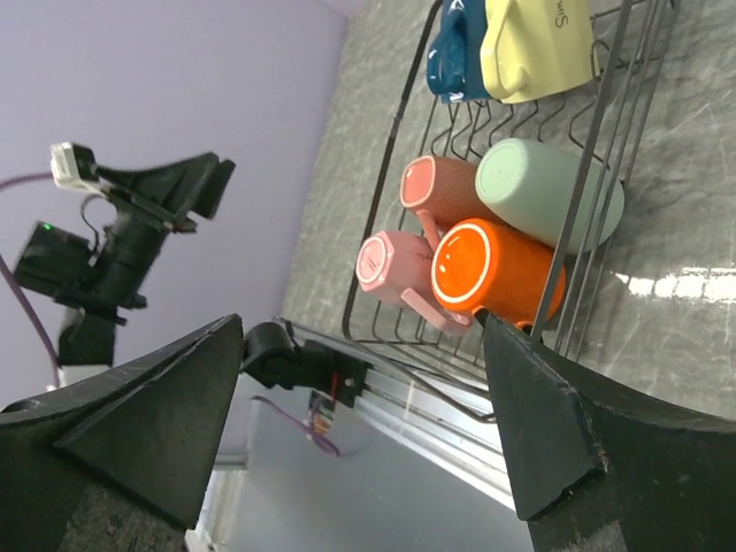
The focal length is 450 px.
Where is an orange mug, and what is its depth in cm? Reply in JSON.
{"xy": [489, 267], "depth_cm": 35.4}
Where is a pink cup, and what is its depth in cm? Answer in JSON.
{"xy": [395, 259], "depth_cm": 42.5}
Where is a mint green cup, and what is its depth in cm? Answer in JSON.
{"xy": [524, 177], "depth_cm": 32.0}
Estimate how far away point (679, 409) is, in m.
0.076
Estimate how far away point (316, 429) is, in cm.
72.3
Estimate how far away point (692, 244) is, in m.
0.339
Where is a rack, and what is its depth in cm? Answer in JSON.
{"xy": [596, 121], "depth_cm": 30.3}
